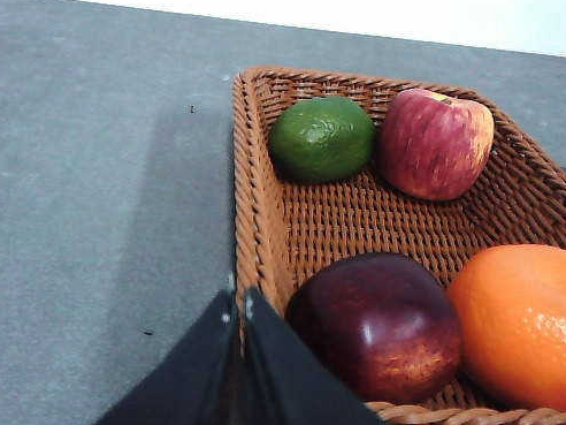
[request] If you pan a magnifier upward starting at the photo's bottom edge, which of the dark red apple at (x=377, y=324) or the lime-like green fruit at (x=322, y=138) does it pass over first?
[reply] The dark red apple.
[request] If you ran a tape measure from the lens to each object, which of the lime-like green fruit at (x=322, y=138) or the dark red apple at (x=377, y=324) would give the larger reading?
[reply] The lime-like green fruit.
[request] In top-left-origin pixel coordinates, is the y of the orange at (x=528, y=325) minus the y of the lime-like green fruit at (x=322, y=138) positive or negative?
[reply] Positive.
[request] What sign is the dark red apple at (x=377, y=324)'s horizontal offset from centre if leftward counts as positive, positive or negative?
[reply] Negative.
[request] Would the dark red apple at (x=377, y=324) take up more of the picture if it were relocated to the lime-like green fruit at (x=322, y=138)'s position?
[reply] No.
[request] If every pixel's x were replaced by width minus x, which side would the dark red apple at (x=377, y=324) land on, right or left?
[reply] Left.
